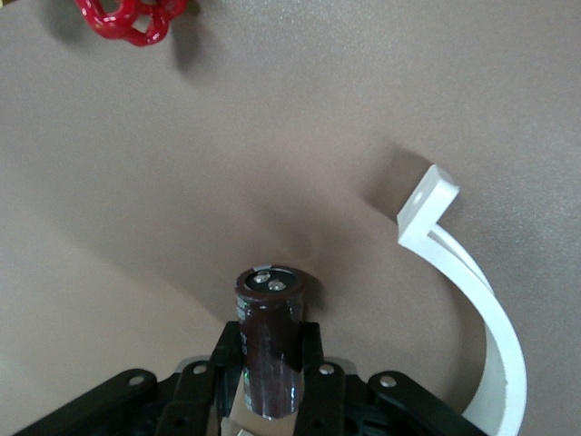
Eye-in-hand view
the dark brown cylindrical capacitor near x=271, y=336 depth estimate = 14 centimetres
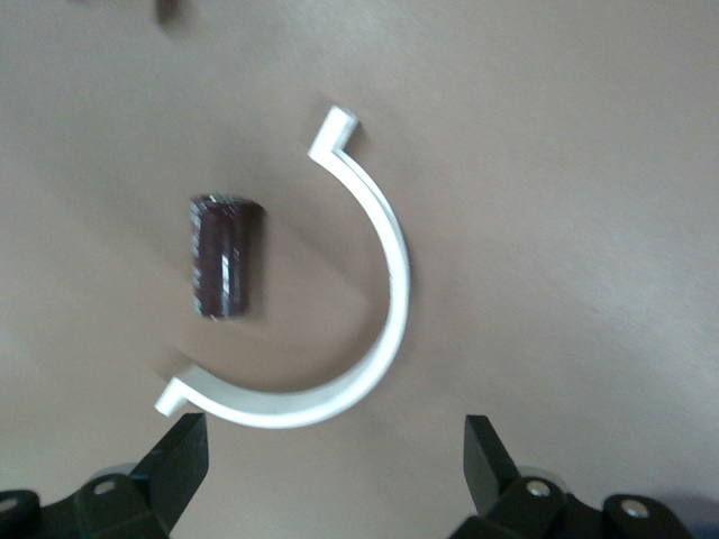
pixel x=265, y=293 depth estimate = 25 centimetres
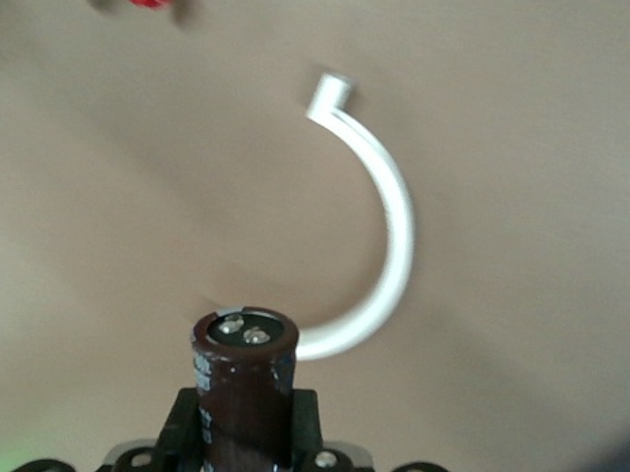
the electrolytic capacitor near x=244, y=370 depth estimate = 13 centimetres
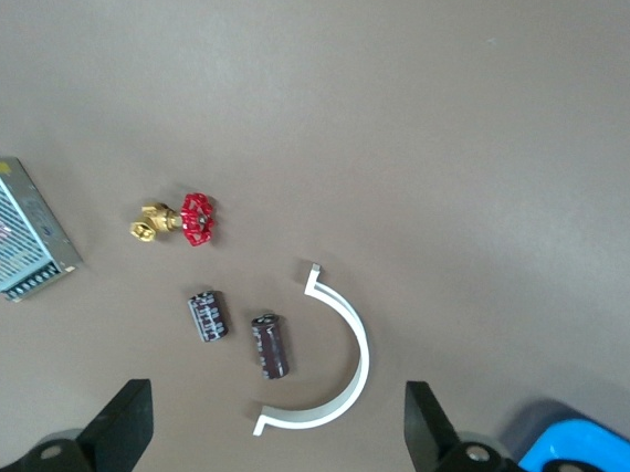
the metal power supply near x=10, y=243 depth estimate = 43 centimetres
